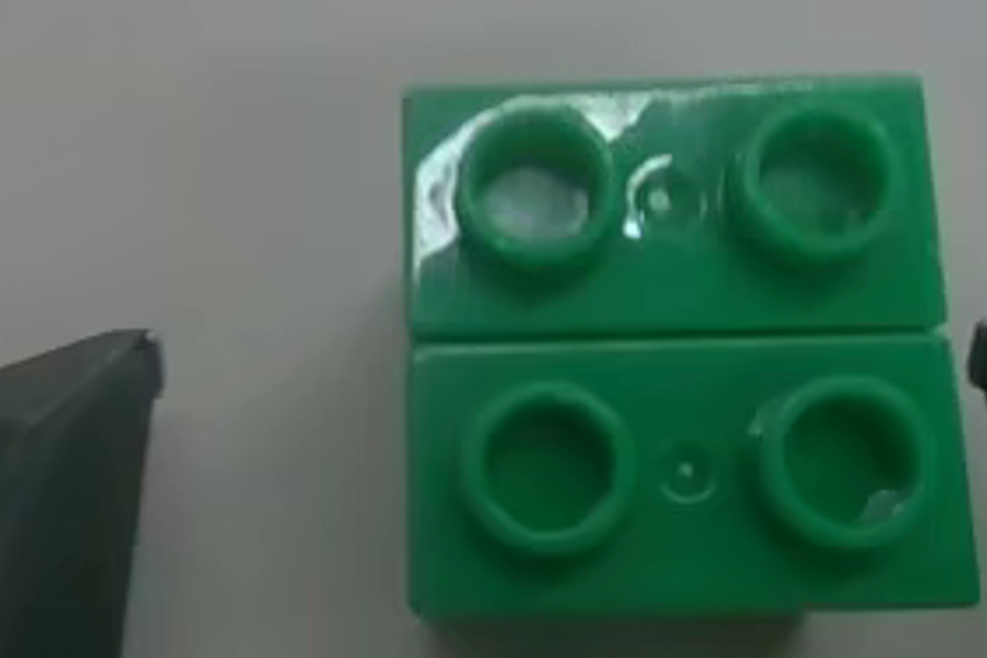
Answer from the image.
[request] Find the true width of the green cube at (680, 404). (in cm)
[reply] Approximately 3.3 cm.
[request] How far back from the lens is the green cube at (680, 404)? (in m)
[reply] Close to 0.085 m.
